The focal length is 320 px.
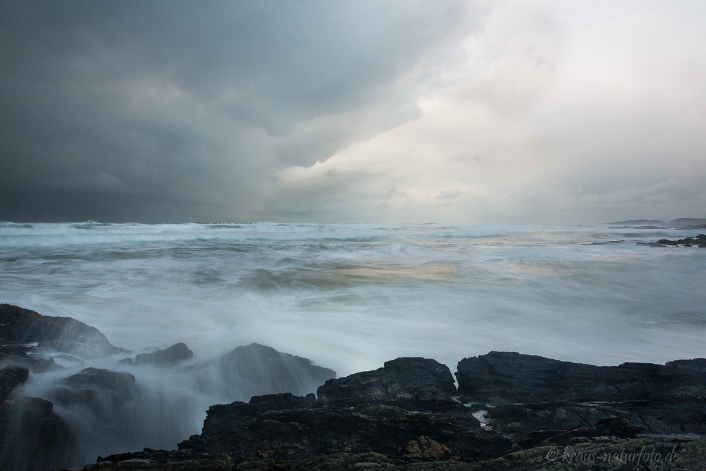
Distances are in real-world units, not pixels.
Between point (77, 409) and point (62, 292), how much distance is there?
7.17 metres

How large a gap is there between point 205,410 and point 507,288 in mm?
9484

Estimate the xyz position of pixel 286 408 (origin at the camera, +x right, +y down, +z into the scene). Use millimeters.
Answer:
(-594, 1540, 2846)

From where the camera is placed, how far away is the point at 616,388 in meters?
3.03

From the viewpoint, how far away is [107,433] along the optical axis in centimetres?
308

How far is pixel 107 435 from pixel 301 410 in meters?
2.05

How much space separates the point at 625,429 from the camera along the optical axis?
2143mm

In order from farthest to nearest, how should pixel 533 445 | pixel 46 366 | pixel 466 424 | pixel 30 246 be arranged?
1. pixel 30 246
2. pixel 46 366
3. pixel 466 424
4. pixel 533 445

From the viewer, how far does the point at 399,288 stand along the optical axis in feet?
33.7

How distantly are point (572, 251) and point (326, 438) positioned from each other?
23277 mm

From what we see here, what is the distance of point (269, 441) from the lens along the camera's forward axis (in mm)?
2285

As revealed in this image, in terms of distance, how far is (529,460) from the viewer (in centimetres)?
171

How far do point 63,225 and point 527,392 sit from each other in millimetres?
39695

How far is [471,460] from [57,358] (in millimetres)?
4914

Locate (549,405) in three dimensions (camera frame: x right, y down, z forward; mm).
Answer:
(1626, 1411, 2652)

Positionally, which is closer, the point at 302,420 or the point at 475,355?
the point at 302,420

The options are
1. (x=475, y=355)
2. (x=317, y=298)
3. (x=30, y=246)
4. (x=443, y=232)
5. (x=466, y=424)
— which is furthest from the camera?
(x=443, y=232)

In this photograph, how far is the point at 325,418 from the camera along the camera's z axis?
2457mm

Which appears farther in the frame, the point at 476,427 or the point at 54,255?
the point at 54,255

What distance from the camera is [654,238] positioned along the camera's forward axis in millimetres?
33719

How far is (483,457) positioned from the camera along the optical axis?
2055 mm

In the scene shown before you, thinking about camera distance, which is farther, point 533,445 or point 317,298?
point 317,298

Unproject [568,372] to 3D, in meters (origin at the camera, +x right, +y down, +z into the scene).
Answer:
(2.22, 1.41, 3.31)
